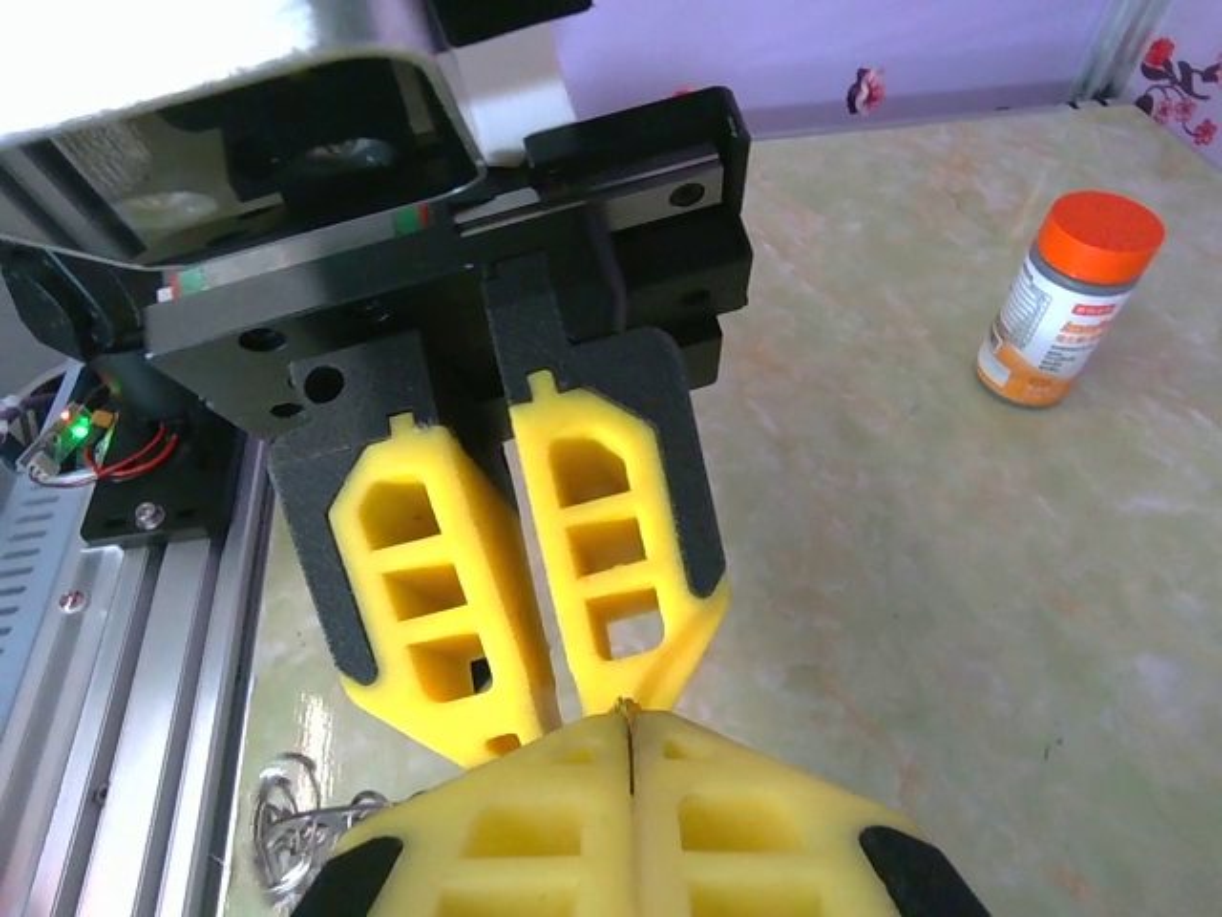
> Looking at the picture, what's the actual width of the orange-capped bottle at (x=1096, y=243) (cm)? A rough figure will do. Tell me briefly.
Side to side, the width of the orange-capped bottle at (x=1096, y=243) is about 5 centimeters.
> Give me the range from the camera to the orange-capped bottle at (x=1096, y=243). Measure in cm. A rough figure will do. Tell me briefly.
Measured from the camera, the orange-capped bottle at (x=1096, y=243) is 35 centimeters away.
